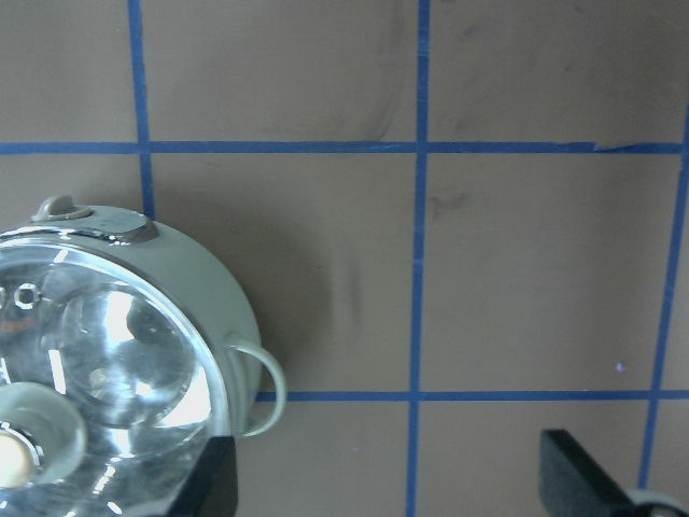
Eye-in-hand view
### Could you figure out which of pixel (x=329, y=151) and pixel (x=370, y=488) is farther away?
pixel (x=370, y=488)

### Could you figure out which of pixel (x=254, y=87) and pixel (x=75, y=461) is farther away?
pixel (x=254, y=87)

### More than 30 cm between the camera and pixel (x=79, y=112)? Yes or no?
yes

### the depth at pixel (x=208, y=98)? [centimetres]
42.6 cm

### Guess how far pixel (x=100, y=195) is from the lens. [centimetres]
44.3 cm

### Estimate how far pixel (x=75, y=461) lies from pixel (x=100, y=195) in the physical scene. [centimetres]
22.5 cm

